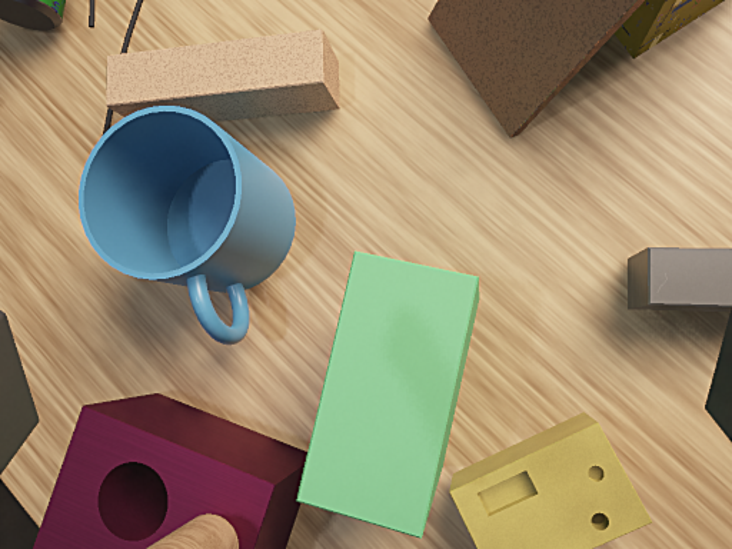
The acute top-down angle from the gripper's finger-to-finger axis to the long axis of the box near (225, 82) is 1 deg.
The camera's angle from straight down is 12 deg.
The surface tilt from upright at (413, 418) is 90 deg.
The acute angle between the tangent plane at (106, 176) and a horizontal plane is 90 deg.
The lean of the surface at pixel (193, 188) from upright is 90 deg.
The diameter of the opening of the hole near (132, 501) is 4 cm.
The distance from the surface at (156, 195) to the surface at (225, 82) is 8 cm.
